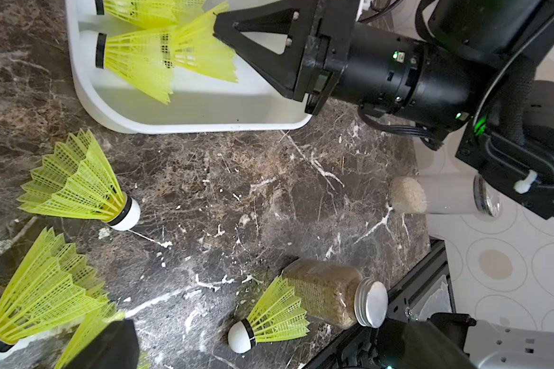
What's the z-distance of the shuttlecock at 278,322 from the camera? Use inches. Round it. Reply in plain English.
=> Looking through the camera, the shuttlecock at 278,322 is about 13 inches away.
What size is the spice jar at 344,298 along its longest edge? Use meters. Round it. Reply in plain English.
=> The maximum extent of the spice jar at 344,298 is roughly 0.12 meters.
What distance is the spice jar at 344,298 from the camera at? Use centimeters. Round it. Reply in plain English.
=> The distance between the lens and the spice jar at 344,298 is 32 centimeters.
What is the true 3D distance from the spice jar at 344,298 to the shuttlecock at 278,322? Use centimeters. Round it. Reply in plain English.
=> As the crow flies, the spice jar at 344,298 to the shuttlecock at 278,322 is 7 centimeters.
